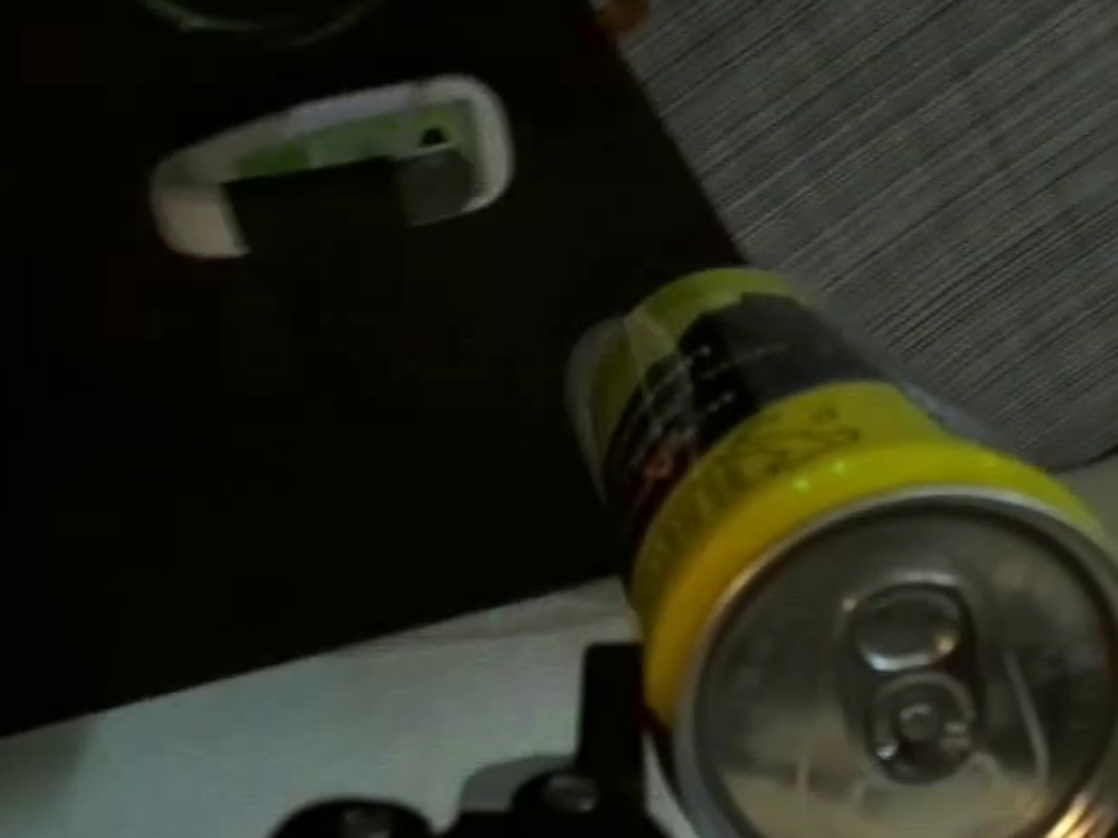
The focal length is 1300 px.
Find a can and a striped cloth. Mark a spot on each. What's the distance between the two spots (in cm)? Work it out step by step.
Can: at (904, 679), depth ~ 15.1 cm
Striped cloth: at (1085, 160), depth ~ 45.5 cm
Gap in the image plane ~ 20.5 cm
Depth gap = 45.5 - 15.1 = 30.4 cm
Distance = sqrt(gap in the image plane**2 + depth gap**2) = sqrt(20.5**2 + 30.4**2) = 36.7 cm
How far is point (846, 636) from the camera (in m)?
0.150
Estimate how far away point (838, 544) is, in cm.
14.6
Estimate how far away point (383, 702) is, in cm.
49.4
